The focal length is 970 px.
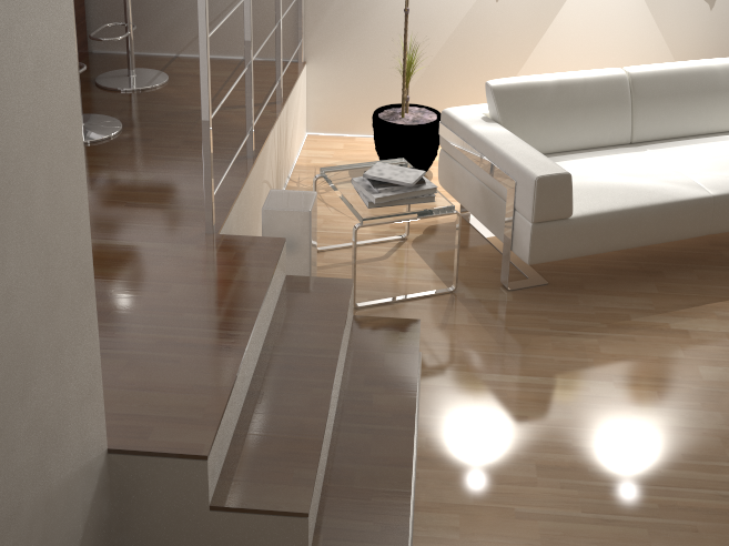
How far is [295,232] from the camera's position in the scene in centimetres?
373

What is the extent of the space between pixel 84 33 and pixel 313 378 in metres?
3.32

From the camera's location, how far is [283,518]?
2.56 metres

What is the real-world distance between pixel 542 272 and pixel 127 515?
2284 millimetres

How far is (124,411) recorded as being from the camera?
2633mm

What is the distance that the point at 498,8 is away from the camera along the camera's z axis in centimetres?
533

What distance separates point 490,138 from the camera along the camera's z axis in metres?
4.14

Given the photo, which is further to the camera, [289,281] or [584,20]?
[584,20]

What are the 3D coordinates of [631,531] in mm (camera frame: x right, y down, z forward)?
(769, 729, 2948)

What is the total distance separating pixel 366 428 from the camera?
308cm

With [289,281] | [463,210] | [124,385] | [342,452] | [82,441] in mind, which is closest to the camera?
[82,441]

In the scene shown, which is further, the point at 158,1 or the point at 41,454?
the point at 158,1

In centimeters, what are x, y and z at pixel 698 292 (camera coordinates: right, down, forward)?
(141, 8, 418)

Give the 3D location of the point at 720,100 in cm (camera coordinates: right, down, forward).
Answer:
(176, -85, 472)

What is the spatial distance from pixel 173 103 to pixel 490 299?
6.30ft

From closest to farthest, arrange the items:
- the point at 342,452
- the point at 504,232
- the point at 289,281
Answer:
the point at 342,452 → the point at 289,281 → the point at 504,232

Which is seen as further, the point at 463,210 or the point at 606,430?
the point at 463,210

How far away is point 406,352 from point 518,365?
0.48 metres

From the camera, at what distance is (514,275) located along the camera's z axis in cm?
428

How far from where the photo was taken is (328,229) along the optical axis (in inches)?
183

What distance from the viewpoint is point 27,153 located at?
1830 mm

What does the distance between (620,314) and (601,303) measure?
0.10 meters

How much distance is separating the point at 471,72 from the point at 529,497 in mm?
3062
